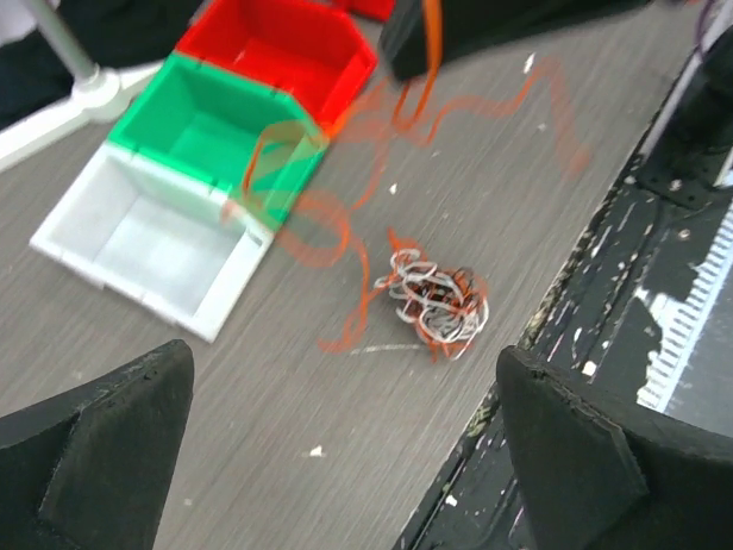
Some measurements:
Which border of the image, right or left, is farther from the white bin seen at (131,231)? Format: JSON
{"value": "right"}
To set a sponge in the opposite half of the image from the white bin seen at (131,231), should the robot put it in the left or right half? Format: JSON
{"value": "right"}
